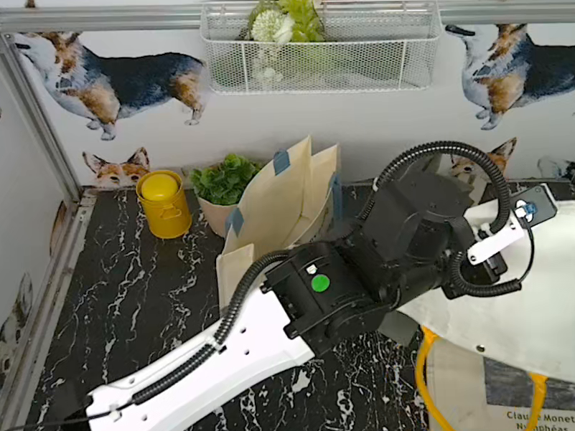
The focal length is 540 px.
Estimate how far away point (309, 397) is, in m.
0.92
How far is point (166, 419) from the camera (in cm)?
41.7
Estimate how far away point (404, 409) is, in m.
0.91
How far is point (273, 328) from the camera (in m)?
0.42
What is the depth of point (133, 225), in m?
1.18
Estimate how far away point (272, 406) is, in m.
0.91
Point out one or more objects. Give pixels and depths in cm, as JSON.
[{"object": "white wire mesh basket", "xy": [365, 45], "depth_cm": 86.3}, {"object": "yellow cylindrical canister", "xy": [166, 212], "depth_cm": 108.4}, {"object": "fern and white flower", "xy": [278, 22], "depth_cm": 84.0}, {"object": "small potted green plant", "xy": [219, 188], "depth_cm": 104.5}]
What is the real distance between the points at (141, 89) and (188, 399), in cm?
81.8
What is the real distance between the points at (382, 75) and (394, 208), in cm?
56.2
